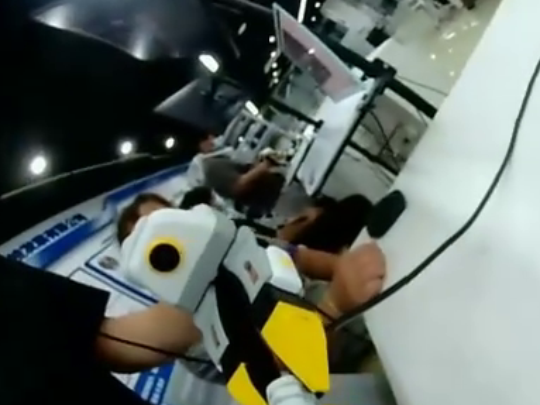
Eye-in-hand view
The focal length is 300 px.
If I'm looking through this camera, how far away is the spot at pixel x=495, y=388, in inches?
6.0 in
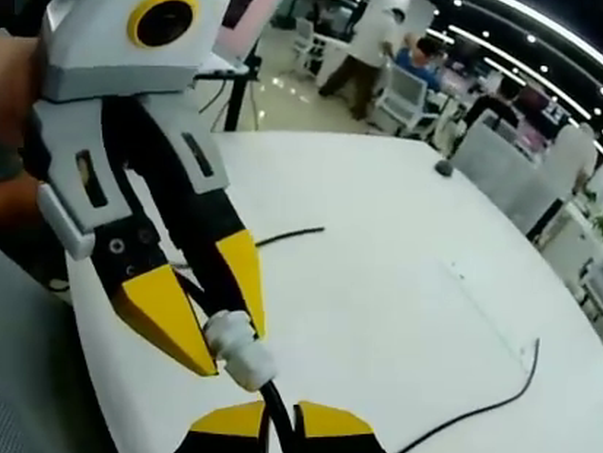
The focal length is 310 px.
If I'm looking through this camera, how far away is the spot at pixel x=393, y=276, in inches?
18.5 in
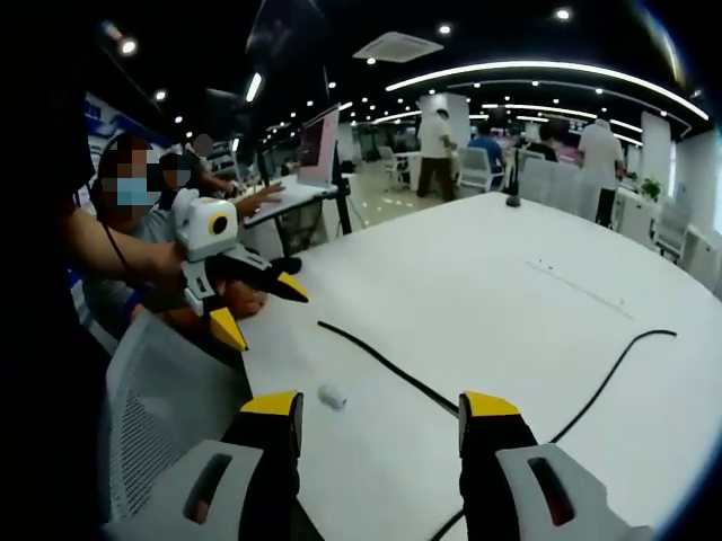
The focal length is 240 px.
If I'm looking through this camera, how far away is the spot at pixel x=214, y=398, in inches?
9.7 in
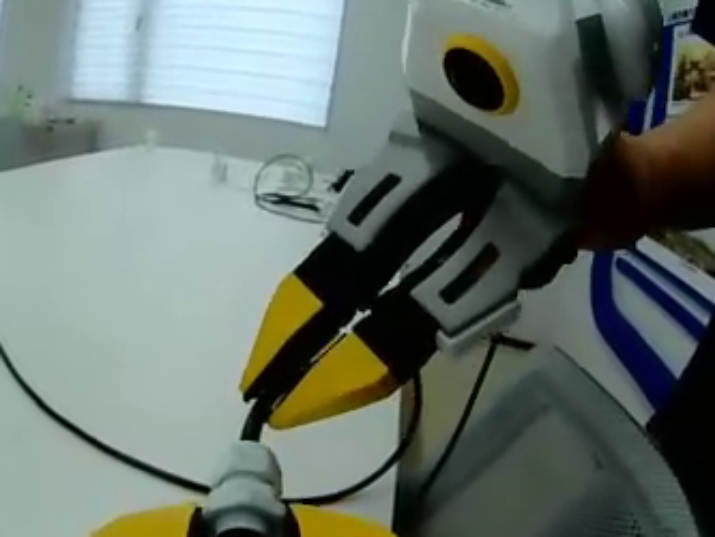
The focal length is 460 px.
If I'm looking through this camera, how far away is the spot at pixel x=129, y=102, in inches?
95.0 in
